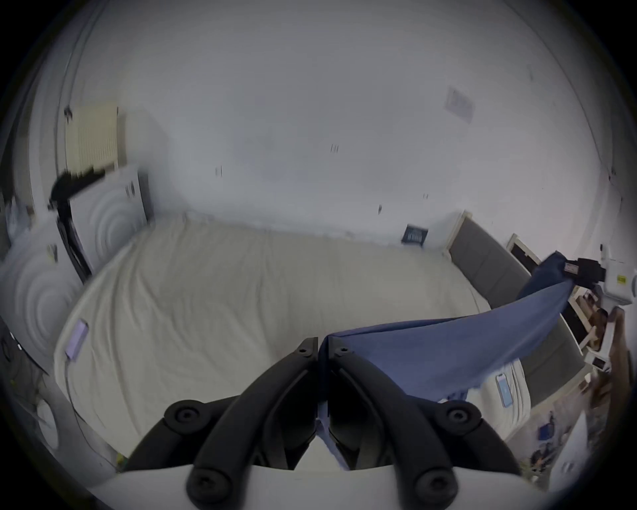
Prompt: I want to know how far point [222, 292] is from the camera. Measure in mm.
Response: 596

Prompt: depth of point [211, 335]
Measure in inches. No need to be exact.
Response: 18

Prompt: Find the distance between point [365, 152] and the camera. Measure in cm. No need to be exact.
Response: 89

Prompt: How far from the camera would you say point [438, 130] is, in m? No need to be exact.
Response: 0.78

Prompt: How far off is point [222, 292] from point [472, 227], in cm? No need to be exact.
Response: 136

